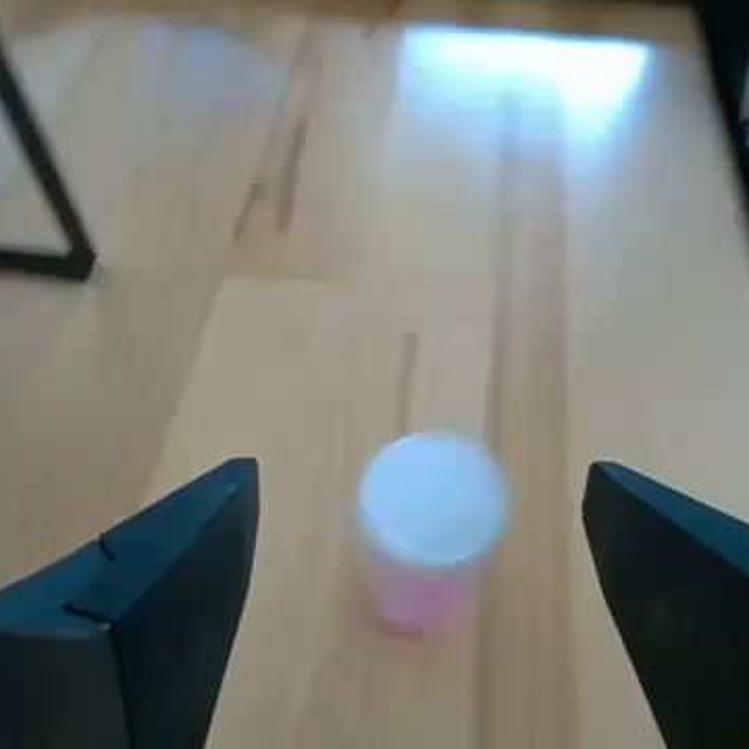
Judging by the wrist camera, the tool tip reaches alignment with the pink medicine bottle at (423, 546) by moving down.
Looking down the gripper's axis, the fingertips are behind the pink medicine bottle at (423, 546) by 0.008 m.
